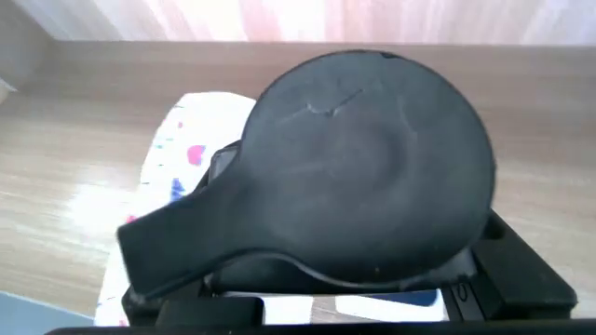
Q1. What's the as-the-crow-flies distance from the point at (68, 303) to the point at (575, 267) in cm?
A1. ~56.5 centimetres.

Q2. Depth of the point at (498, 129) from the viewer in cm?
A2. ~38.1 centimetres.

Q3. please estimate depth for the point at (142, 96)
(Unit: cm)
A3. ~54.8 centimetres.

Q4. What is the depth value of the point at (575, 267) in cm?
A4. ~29.1 centimetres.

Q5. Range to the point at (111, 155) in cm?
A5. ~48.7 centimetres.

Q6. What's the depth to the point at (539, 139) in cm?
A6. ~36.5 centimetres.

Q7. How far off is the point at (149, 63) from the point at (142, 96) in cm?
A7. ~8.8 centimetres.

